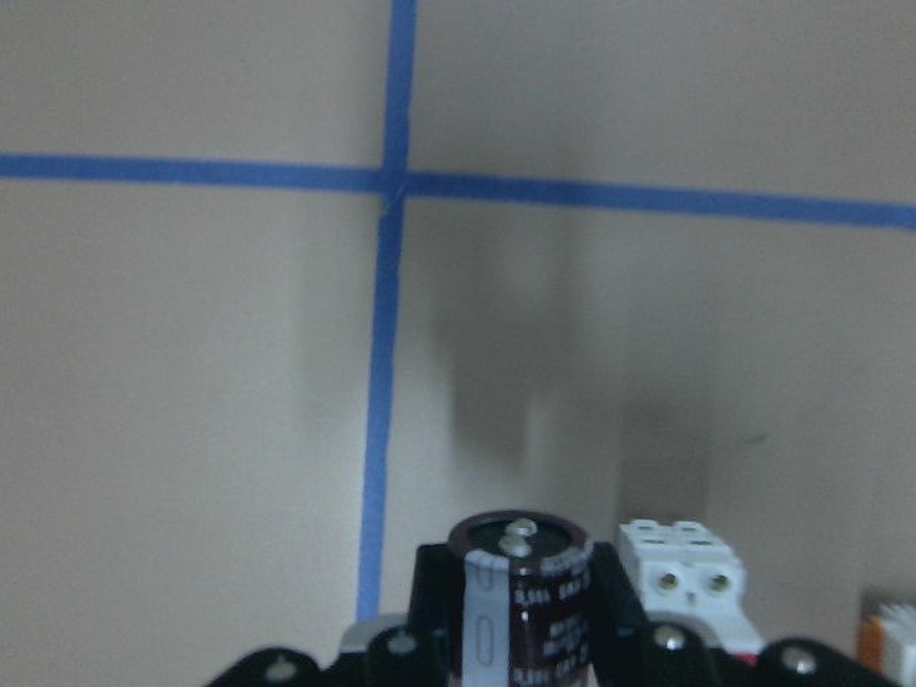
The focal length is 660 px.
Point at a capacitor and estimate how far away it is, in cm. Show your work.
Position in the image: (525, 576)
Opposite edges: (454, 598), (586, 598)
Apparent size = 586 - 454 = 132 px
Physical size: about 2.7 cm
Depth = focal length * physical size / apparent size = 660 * 2.7 / 132 = 13.5 cm
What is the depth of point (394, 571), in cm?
25.8
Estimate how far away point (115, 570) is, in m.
0.261
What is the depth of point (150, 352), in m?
0.252
